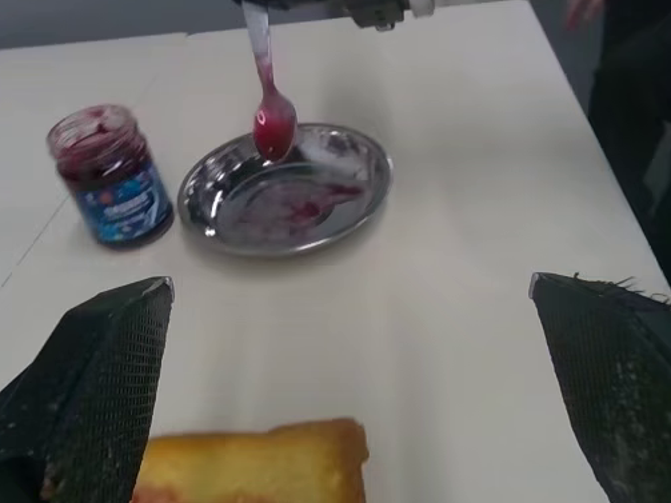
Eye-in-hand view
Question: Please determine whether the spot at <454, 463> is closer to the camera than the jam at <274, 130>.
Answer: Yep.

Question: Say which is nearer to the lens: the spoon at <267, 90> or the spot at <447, 411>.
Answer: spot at <447, 411>

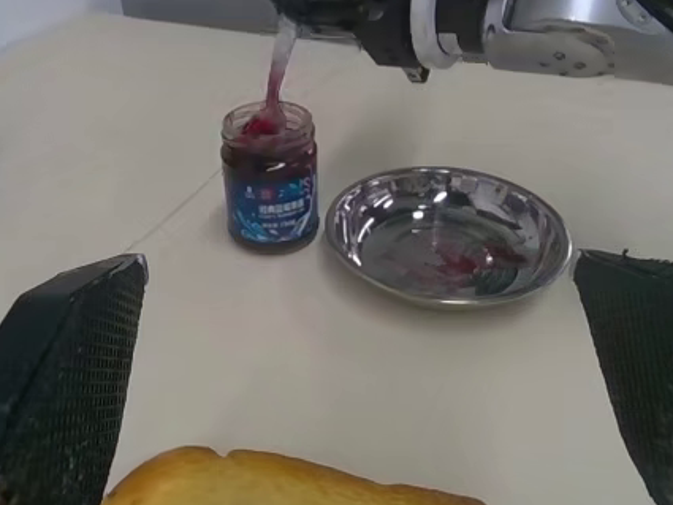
Question: Please determine whether the spoon at <276, 73> is closer to the camera than the spot at <165, 197>.
Answer: Yep.

Question: Say which is nearer to the lens: the open jam at <265, 127> or the spot at <670, 24>.
Answer: spot at <670, 24>

